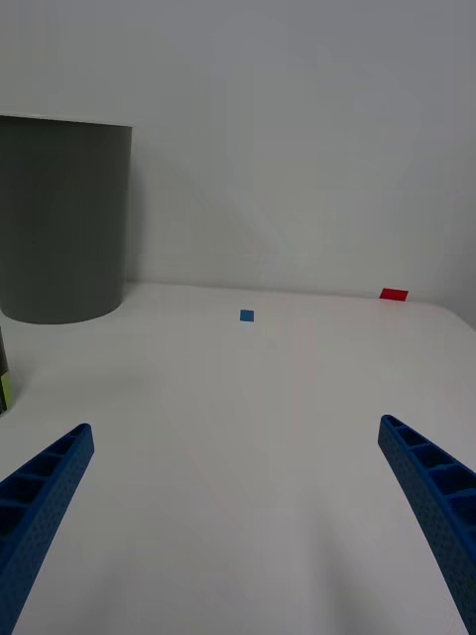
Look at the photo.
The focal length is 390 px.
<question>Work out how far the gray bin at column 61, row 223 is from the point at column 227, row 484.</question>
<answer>34.9 centimeters.</answer>
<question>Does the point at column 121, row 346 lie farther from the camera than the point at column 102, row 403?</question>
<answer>Yes.</answer>
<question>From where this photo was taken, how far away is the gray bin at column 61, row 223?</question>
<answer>45.4 centimeters.</answer>
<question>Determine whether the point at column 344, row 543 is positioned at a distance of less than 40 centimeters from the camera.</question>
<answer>Yes.</answer>
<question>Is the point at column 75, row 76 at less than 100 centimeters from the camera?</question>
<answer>Yes.</answer>
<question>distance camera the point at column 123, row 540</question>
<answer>24.2 centimeters.</answer>
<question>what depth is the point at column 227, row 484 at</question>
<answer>28.3 centimeters.</answer>
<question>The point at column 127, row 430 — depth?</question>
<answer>33.5 centimeters.</answer>
